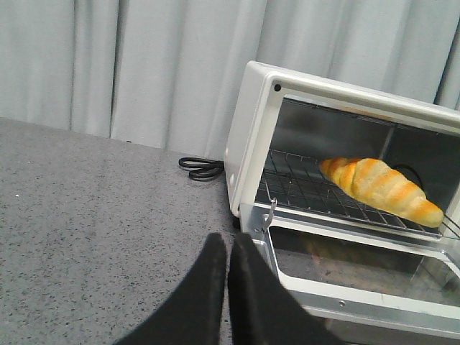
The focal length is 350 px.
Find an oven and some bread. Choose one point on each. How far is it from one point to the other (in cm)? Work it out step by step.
Oven: pixel (376, 273), depth: about 43.3 cm
Bread: pixel (368, 180), depth: about 42.5 cm
Offset across the image: about 11.4 cm
Depth offset = 43.3 - 42.5 = 0.8 cm
Total distance = sqrt(offset across the image^2 + depth offset^2) = sqrt(11.4^2 + 0.8^2) = 11.4 cm
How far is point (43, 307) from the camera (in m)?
0.28
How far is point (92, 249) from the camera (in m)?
0.35
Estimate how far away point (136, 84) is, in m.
0.65
